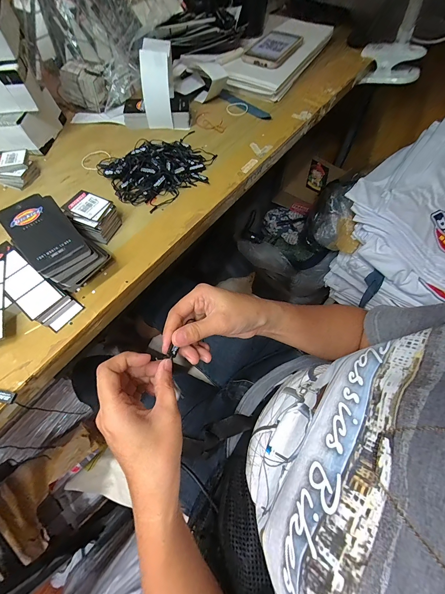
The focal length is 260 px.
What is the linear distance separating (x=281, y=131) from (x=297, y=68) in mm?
202

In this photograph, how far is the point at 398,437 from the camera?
0.176 meters

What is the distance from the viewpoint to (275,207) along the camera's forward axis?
0.983 m

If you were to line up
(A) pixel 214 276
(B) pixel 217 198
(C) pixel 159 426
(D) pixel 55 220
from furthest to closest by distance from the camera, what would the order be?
(A) pixel 214 276 → (B) pixel 217 198 → (D) pixel 55 220 → (C) pixel 159 426

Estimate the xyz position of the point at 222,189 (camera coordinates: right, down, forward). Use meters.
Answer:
(0.000, -0.157, 0.382)

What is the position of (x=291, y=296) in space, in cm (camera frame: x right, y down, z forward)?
(25.0, -0.3, 93.9)

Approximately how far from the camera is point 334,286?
853 millimetres

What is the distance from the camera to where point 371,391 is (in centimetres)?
21.1

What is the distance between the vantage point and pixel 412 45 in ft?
1.890

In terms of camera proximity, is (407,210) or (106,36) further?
(407,210)

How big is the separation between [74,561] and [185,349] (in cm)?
98.6

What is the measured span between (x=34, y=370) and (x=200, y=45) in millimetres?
647

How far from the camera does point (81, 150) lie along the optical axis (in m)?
0.429

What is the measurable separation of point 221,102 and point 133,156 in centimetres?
24.5

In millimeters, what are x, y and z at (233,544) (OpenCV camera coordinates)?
(11, 252, 265)

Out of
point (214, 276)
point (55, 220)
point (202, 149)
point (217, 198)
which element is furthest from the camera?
point (214, 276)

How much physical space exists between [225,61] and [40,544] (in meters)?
1.232

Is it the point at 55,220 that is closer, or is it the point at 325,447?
the point at 325,447

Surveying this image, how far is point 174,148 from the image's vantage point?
402 mm

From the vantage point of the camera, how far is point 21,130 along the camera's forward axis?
37.9 centimetres

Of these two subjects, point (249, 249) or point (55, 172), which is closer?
point (55, 172)

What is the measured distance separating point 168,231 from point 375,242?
1.961 feet

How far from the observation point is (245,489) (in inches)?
11.65
